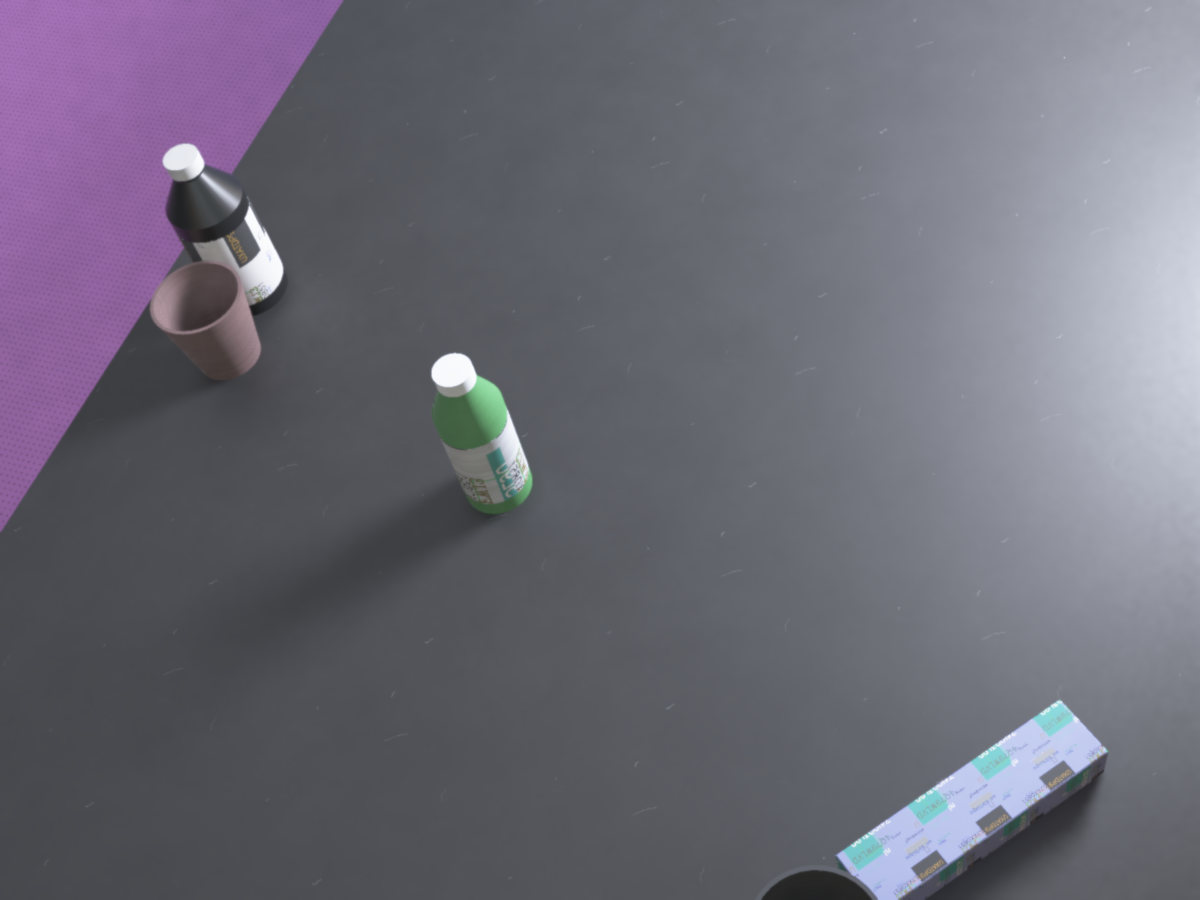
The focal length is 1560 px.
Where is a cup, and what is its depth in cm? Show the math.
Pixel: (202, 306)
Endpoints: (172, 273), (256, 360)
Size in the image = sqrt((256 - 172)**2 + (360 - 273)**2) = 121 px
True size ~ 10.3 cm
Depth = focal length * true size / size in the image = 1560 * 10.3 / 121 = 132.8 cm
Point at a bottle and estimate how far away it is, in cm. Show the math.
Pixel: (222, 226)
Endpoints: (185, 249), (253, 209)
Size in the image = sqrt((253 - 185)**2 + (249 - 209)**2) = 79 px
True size ~ 6.8 cm
Depth = focal length * true size / size in the image = 1560 * 6.8 / 79 = 134.3 cm
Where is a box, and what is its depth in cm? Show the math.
Pixel: (977, 808)
Endpoints: (950, 777), (998, 846)
Size in the image = sqrt((998 - 950)**2 + (846 - 777)**2) = 84 px
True size ~ 5.2 cm
Depth = focal length * true size / size in the image = 1560 * 5.2 / 84 = 96.6 cm
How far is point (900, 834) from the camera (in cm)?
100.9
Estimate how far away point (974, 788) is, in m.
1.018
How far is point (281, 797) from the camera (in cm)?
113.8
